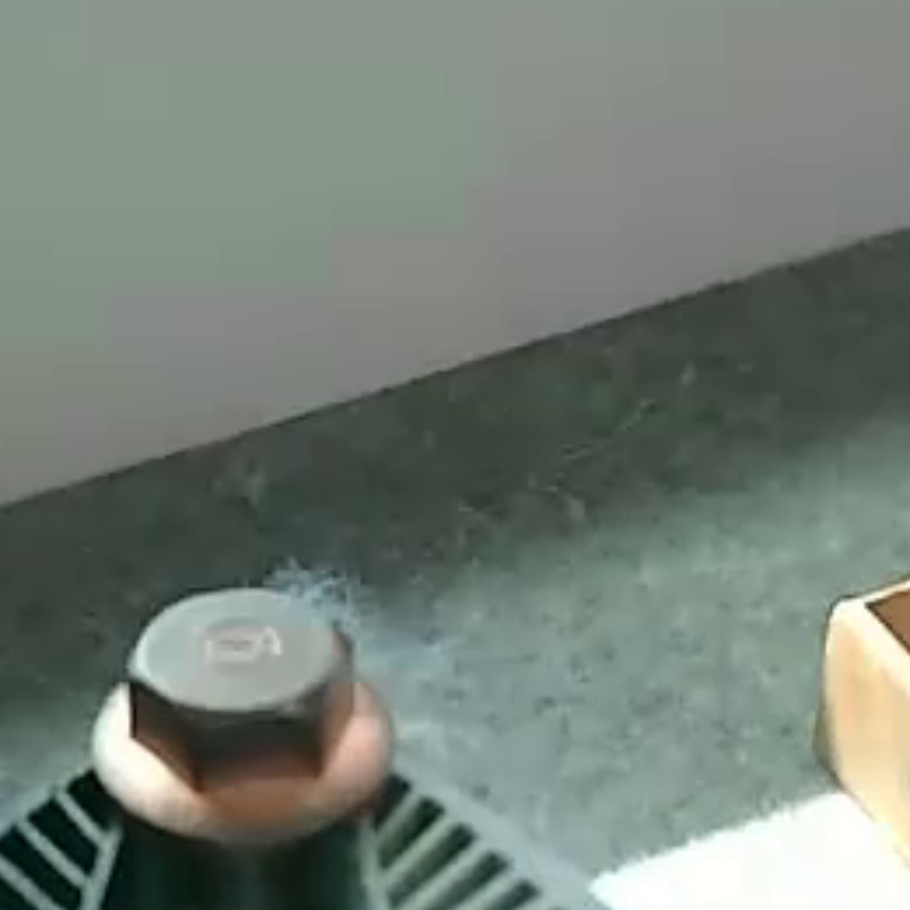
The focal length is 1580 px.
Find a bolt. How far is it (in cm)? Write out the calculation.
Position in the image: (246, 719)
Edges: (131, 689), (355, 673)
Size in the image = sqrt((355 - 131)^2 + (689 - 673)^2) = 225 px
True size ≈ 1.7 cm
Distance from the camera = focal length * true size / size in the image = 1580 * 1.7 / 225 = 11.9 cm
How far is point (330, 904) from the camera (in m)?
0.111
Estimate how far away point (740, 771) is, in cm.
39.5
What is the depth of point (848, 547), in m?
0.450
